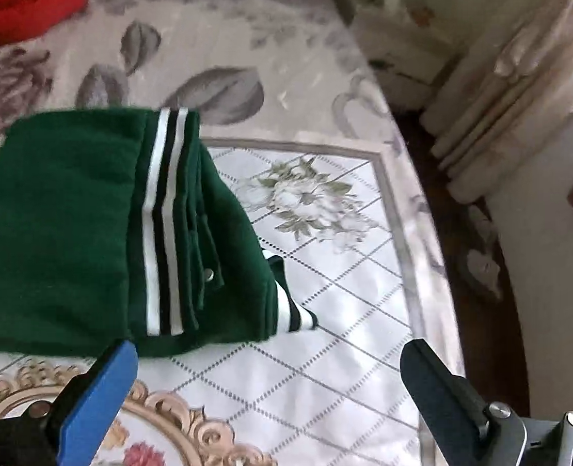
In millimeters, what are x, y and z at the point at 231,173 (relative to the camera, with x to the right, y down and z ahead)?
(-83, -91, 472)

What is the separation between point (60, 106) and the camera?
0.443m

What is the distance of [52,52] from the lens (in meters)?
0.517

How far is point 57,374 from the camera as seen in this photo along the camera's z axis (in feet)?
0.855

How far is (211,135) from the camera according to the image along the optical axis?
50.4 centimetres

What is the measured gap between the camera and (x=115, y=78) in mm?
519

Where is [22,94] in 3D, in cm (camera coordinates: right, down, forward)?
(-52.9, -29.6, 43.0)

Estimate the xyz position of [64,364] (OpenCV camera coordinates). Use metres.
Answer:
(-0.248, 0.146, 0.268)

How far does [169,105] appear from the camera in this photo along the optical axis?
51.4 cm

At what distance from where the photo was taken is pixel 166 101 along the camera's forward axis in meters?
0.520

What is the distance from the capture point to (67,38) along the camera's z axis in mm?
556

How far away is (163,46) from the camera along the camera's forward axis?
0.613m
